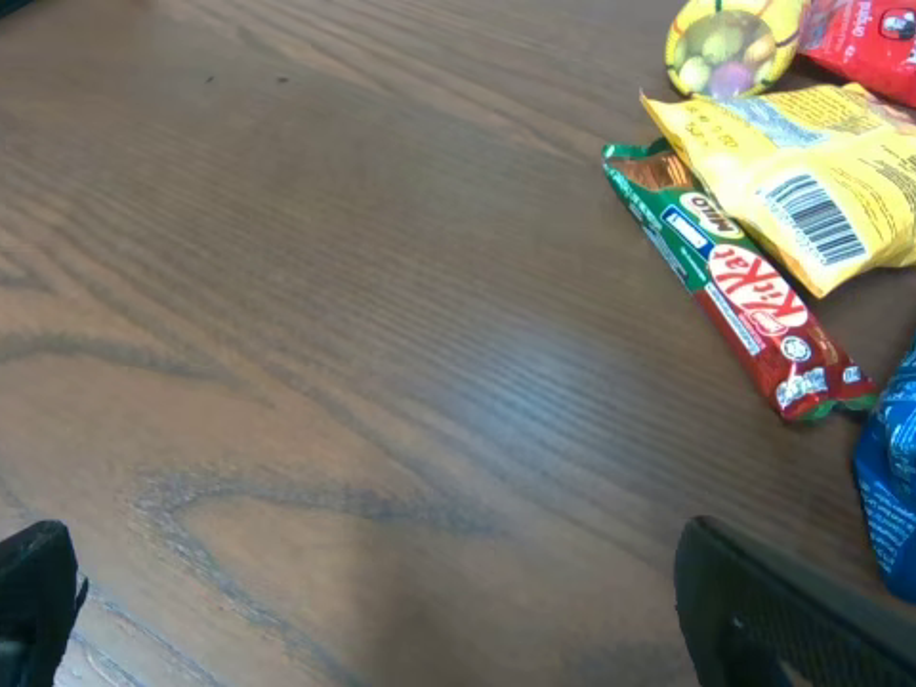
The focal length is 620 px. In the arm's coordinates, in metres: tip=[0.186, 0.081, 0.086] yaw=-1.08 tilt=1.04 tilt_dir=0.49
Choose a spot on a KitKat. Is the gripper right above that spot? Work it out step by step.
KitKat: at (735, 277)
Going straight down, the gripper lands at: (365, 660)
Offset right in the image ≈ 0.135 m
Offset up in the image ≈ 0.124 m
Image right, in the arm's axes = (cos(yaw), sin(yaw)) = (cos(-1.08), sin(-1.08)) = (0.471, -0.882)
Image up, in the arm's axes = (-sin(yaw), cos(yaw)) = (0.882, 0.471)
Move = offset right · image right + offset up · image up = 0.135 · (0.471, -0.882) + 0.124 · (0.882, 0.471) = (0.173, -0.061) m
Target = tip + move = (0.186, 0.081) + (0.173, -0.061) = (0.359, 0.020) m
Distance to move = √(0.173² + (-0.061)²) = 0.183 m
Lined up (within 0.02 m)? 0.183 ≥ 0.02, so no
